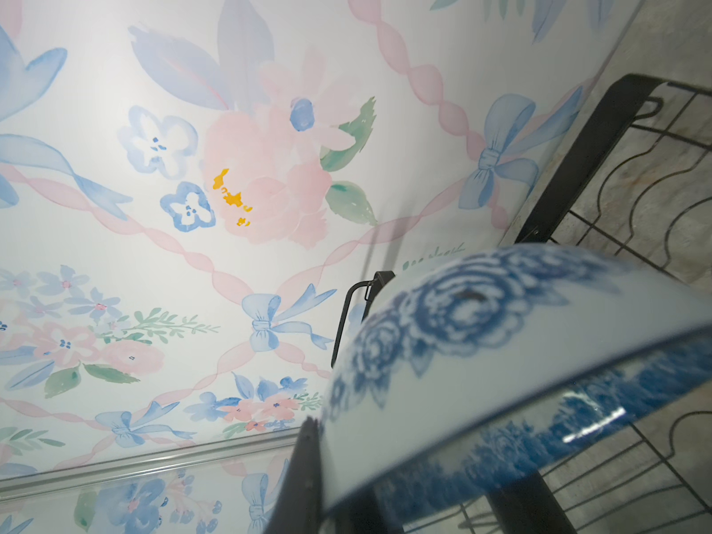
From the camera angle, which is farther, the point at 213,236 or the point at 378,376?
the point at 213,236

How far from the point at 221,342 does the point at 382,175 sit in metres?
0.371

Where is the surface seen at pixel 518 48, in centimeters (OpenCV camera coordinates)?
(17.0, -21.7, 33.9)

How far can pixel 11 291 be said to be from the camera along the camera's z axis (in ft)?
1.106

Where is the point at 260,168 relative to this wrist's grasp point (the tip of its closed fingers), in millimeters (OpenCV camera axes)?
(-102, -157, 244)

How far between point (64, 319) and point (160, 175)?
26.7 cm

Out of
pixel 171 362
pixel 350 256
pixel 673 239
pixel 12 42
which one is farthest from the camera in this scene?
pixel 171 362

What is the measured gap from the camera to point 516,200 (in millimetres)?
478

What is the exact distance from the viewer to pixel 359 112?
13.05 inches

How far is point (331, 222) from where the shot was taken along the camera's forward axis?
1.346ft

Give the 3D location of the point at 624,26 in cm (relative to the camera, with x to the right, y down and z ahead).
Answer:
(28.2, -23.8, 35.1)

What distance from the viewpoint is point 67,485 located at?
1.897 ft

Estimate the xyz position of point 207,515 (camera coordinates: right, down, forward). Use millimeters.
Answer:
(-323, 508, 616)

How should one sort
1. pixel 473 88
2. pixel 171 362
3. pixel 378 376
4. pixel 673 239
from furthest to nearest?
pixel 171 362 → pixel 473 88 → pixel 673 239 → pixel 378 376

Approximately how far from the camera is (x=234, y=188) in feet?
1.121

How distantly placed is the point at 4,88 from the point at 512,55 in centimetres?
48.8

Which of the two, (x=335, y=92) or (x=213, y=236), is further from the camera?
(x=213, y=236)

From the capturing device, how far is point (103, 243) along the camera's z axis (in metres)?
0.335

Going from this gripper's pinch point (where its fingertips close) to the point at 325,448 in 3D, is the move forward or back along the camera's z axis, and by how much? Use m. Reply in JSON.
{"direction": "back", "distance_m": 0.022}

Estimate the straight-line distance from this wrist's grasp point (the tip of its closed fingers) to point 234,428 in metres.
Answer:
0.729

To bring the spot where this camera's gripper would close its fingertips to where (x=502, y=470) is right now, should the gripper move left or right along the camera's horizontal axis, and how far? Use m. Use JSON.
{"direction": "right", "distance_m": 0.071}

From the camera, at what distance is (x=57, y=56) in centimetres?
22.7

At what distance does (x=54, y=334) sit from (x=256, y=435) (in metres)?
0.491

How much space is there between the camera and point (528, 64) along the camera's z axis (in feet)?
1.161

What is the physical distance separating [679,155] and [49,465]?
1091 mm

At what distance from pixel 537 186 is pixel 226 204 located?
0.424 meters

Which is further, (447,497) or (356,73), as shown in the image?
(356,73)
